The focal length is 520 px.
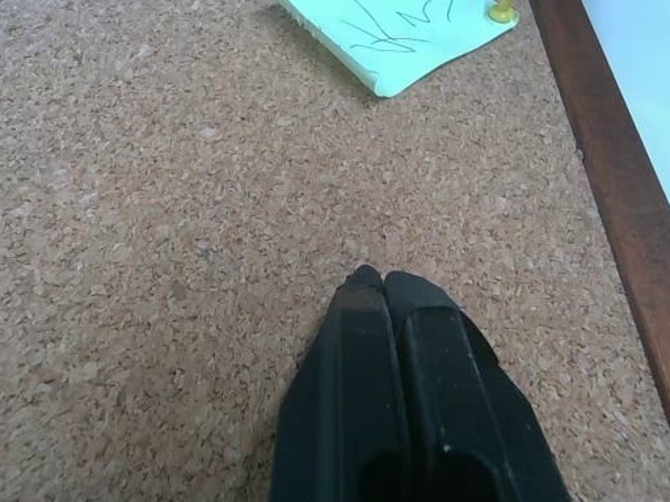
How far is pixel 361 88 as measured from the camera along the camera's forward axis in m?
0.14

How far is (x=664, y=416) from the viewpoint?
9.9 centimetres

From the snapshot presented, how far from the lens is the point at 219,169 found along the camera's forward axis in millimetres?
120

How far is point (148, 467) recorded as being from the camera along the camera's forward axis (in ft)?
0.28

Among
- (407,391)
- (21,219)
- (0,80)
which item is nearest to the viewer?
(407,391)

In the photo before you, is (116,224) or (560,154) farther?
(560,154)

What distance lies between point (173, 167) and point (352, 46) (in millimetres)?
66

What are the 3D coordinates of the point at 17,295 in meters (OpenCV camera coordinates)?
(-0.060, 0.008, 0.098)

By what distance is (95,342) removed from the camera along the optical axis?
0.311 ft

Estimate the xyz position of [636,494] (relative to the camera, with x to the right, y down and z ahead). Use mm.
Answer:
(54, 44, 91)

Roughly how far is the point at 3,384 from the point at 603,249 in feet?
0.42

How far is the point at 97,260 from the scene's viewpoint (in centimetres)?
10.4

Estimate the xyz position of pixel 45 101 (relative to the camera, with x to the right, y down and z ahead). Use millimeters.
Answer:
(-71, -37, 125)

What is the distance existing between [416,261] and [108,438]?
2.68 inches

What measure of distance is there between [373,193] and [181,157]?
1.79 inches

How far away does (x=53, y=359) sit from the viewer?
0.302 feet

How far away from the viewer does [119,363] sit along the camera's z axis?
0.306ft

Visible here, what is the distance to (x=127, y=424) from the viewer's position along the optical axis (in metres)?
0.09

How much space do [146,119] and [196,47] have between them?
30 millimetres

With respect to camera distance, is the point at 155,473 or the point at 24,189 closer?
the point at 155,473

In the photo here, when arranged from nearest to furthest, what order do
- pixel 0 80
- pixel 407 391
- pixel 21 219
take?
pixel 407 391 < pixel 21 219 < pixel 0 80

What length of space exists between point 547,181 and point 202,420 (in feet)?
0.32

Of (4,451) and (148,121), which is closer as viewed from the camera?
(4,451)
